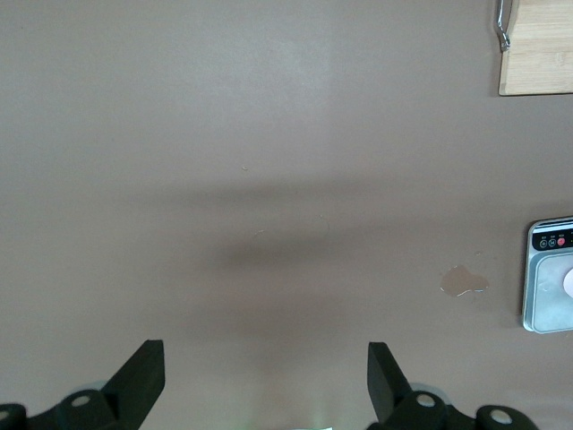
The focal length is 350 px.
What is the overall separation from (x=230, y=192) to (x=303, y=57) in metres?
0.218

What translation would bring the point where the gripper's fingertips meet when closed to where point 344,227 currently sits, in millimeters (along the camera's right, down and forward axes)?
(98, -49, 389)

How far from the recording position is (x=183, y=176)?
1.697 feet

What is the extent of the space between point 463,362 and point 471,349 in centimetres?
2.9

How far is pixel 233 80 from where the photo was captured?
0.485m

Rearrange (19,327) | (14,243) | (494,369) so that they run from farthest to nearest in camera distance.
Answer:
(494,369), (19,327), (14,243)

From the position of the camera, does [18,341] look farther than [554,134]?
Yes

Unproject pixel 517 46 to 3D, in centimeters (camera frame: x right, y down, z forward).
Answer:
(32.1, -24.4, 48.5)

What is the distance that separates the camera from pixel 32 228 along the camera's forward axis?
0.526 meters

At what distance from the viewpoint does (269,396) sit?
2.087 ft

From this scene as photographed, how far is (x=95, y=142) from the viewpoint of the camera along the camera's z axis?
49.7cm

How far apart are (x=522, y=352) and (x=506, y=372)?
0.160ft

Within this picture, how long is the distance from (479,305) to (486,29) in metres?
0.443

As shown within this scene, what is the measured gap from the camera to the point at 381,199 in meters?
0.545

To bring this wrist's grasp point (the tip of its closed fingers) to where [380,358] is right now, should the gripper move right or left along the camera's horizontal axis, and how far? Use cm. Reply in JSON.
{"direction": "right", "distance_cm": 4.5}

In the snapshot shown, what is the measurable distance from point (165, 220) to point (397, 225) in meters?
0.366

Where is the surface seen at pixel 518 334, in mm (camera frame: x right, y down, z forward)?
(421, 212, 630)

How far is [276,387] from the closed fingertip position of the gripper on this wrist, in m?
0.528

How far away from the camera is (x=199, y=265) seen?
0.558 metres

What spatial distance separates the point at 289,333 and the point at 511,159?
1.503 ft

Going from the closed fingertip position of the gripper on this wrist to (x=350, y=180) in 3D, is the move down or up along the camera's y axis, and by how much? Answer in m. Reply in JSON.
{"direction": "up", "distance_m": 0.121}

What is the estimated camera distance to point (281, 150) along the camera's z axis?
0.515 metres

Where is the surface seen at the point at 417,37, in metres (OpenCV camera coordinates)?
(0.180, -0.254, 0.482)

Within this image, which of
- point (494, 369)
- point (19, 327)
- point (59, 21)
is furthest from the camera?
point (494, 369)

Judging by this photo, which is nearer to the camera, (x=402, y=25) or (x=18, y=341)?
(x=402, y=25)

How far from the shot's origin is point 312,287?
0.580 meters

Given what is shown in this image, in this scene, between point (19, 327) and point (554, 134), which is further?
point (19, 327)
